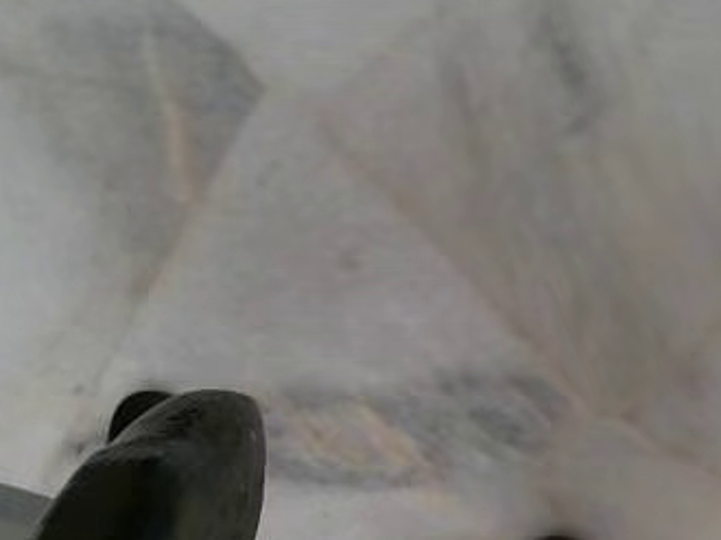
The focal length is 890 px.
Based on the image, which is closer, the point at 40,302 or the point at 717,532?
the point at 717,532

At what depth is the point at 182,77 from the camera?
73.6 cm

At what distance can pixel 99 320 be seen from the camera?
0.717 meters

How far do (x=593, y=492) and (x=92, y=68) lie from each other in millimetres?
521

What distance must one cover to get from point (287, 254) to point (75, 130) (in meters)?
0.208

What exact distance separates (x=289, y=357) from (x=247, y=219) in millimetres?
114

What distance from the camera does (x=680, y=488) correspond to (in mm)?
621

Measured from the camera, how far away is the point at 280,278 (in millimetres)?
694

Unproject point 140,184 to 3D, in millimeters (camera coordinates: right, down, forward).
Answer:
(-175, -67, 728)

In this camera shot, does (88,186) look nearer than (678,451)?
No

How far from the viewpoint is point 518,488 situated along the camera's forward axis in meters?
0.639

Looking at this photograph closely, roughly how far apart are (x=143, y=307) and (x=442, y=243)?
24.2 cm

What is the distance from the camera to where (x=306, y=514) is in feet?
2.164

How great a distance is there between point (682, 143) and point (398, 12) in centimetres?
24.1

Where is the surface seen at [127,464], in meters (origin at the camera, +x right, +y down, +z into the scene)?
(-0.020, 0.017, 0.076)

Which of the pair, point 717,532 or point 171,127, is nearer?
point 717,532

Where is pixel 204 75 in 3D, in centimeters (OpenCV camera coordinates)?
(-12.4, -15.4, 73.3)

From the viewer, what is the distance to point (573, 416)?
64.1cm

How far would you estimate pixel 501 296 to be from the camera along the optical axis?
0.664m

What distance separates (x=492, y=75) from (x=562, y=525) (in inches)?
13.56

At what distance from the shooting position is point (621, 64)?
0.675 metres
